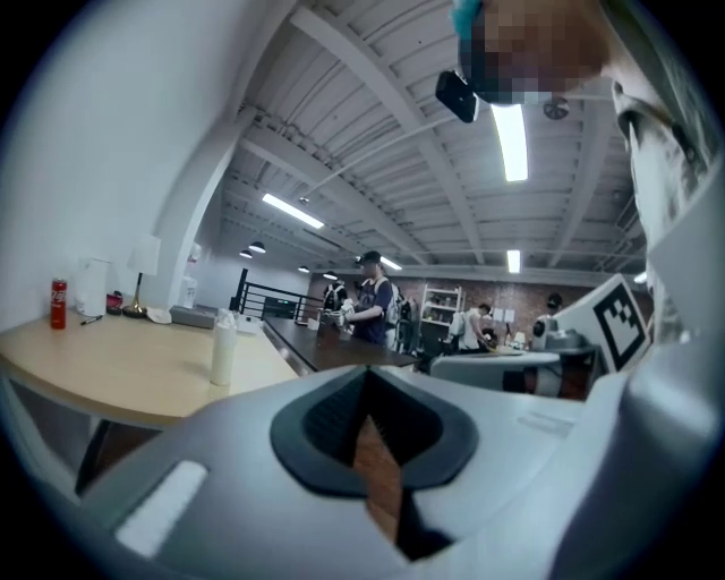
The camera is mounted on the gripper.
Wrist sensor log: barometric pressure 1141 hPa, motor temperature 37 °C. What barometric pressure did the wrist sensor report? The wrist sensor reported a barometric pressure of 1141 hPa.
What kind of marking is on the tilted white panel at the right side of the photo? A black-and-white square fiducial pattern
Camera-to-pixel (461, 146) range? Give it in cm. 145
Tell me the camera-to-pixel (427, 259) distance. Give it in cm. 463
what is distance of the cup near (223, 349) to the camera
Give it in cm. 37
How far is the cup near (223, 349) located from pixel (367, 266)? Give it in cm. 124
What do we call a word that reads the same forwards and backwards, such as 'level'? A palindrome
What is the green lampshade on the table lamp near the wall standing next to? The lampshade is actually white, not green, and it stands near a white box-shaped object.
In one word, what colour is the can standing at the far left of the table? Red
